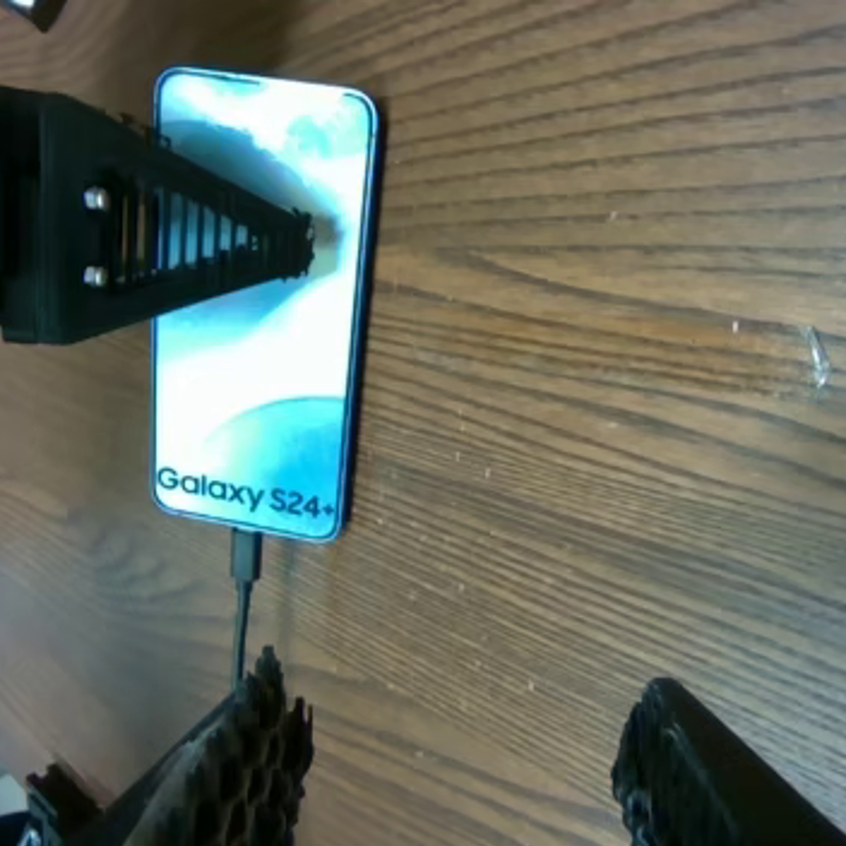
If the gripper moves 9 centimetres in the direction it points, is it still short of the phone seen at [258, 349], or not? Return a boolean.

true

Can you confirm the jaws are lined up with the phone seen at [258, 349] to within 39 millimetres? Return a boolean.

false

